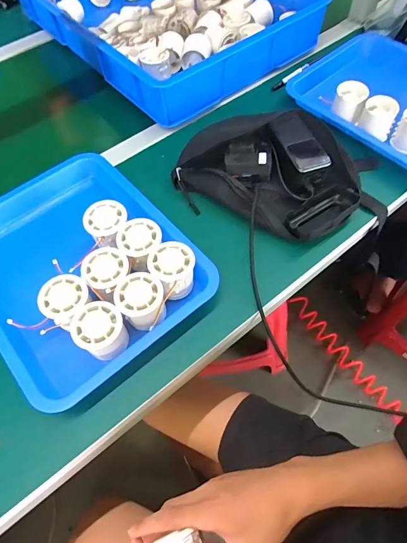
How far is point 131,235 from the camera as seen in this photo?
0.480 meters

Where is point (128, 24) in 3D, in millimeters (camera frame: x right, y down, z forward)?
(-152, -500, 754)

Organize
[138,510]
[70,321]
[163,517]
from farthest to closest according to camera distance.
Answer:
[138,510] > [70,321] > [163,517]

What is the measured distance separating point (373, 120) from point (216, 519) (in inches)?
25.03

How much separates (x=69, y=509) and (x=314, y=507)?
2.931 feet

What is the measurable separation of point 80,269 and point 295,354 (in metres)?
0.807

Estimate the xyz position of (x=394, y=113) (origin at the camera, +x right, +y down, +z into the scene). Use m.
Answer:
(0.309, -0.256, 0.592)

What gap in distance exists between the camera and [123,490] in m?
1.024

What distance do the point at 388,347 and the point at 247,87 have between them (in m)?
0.813

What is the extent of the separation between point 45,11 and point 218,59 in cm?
42.1

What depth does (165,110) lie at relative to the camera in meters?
0.621

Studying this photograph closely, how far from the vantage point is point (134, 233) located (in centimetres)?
48.0

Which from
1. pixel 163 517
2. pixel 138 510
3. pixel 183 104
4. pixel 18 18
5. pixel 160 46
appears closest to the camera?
pixel 163 517

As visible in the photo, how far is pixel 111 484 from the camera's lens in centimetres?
102.1

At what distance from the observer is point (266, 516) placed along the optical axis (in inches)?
13.20

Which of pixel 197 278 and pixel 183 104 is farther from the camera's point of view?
pixel 183 104

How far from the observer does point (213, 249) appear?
530mm

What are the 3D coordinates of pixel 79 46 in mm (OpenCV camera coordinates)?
(-255, -463, 768)

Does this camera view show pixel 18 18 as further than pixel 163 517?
Yes

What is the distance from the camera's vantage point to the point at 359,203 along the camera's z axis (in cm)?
52.6

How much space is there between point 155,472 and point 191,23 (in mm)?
1130

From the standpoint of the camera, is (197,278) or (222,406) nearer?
(197,278)

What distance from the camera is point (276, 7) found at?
796 millimetres
